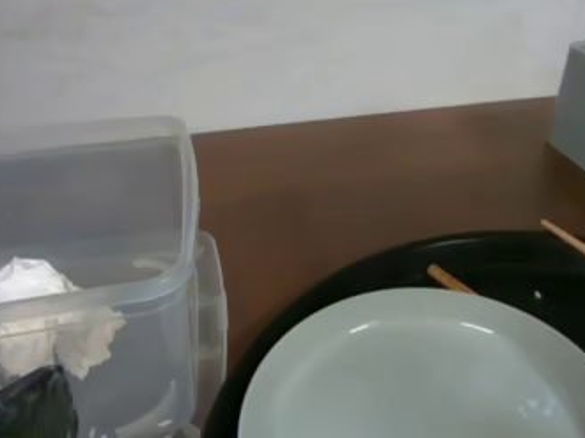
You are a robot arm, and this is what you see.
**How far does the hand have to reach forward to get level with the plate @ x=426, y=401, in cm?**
15.4 centimeters.

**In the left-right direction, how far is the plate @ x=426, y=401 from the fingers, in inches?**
Right: 1.4 inches.

